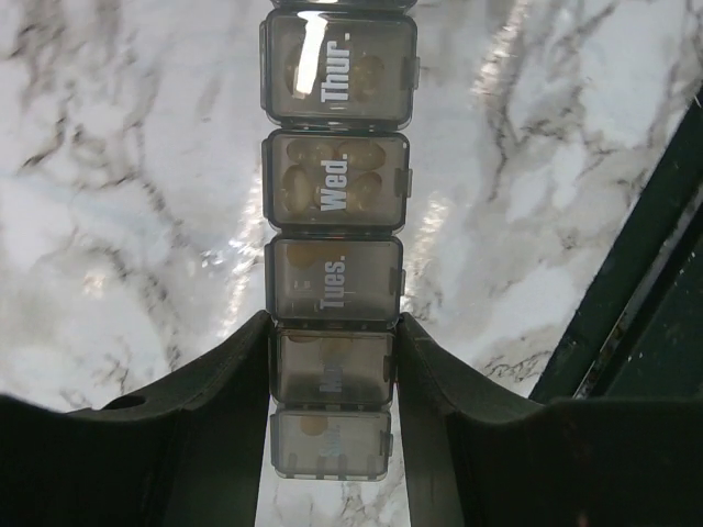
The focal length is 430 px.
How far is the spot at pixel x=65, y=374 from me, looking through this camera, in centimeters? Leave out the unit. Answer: 20.2
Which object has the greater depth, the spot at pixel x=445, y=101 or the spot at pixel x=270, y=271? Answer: spot at pixel x=445, y=101
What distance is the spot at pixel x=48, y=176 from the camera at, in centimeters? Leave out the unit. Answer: 17.3
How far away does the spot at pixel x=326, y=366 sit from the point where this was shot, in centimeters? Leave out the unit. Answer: 13.0
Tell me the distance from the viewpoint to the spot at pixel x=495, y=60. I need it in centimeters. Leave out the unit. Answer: 16.5
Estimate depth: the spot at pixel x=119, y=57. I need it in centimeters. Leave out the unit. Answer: 16.1
